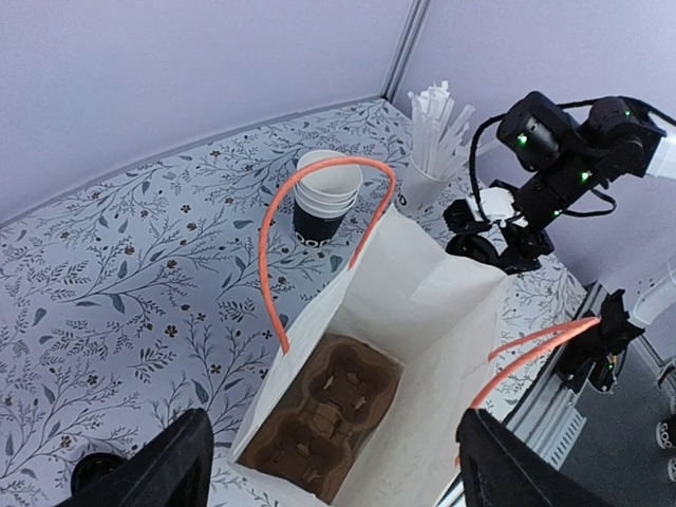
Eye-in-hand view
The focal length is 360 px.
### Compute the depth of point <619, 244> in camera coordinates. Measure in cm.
Looks like 61.7 cm.

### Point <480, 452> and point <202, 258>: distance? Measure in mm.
Roughly 491 mm.

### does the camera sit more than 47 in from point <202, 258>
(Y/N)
N

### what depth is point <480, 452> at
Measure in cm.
That's 7.8 cm.

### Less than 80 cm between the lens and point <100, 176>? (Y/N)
Y

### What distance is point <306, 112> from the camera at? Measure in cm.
The camera is 78.1 cm from point <306, 112>.

